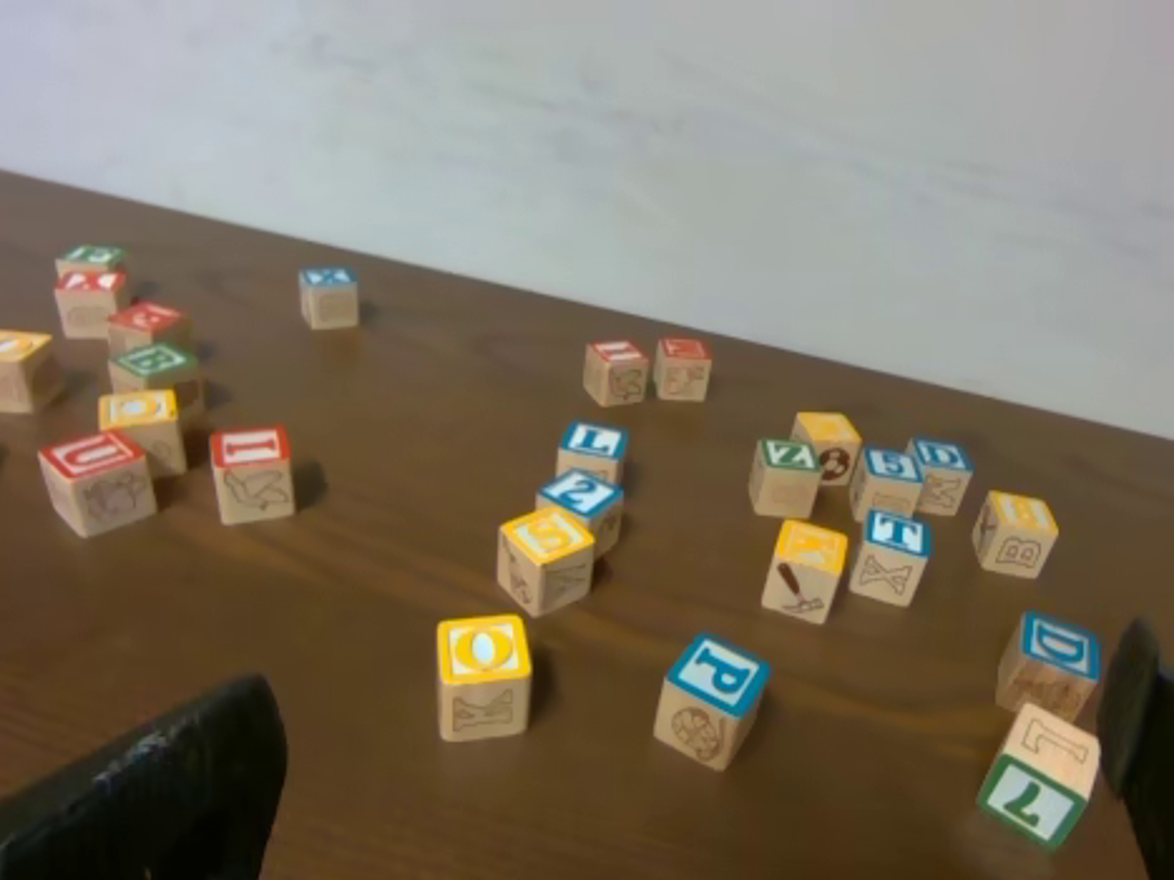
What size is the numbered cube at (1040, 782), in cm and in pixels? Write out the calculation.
Real size ≈ 4.0 cm
Endpoints: (1018, 827), (1069, 726)
Size in pixels = √((1069 − 1018)² + (827 − 726)²) = 113 px
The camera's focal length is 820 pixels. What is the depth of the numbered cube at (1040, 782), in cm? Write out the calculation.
Distance = focal length × real size / size in pixels = 820 × 4.0 / 113 = 29.0 cm
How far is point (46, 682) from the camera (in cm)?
27.6
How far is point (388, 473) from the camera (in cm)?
40.6
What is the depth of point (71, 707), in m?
0.269
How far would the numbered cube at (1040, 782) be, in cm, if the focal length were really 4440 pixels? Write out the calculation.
Distance = focal length × real size / size in pixels = 4440 × 4.0 / 113 = 157.2 cm
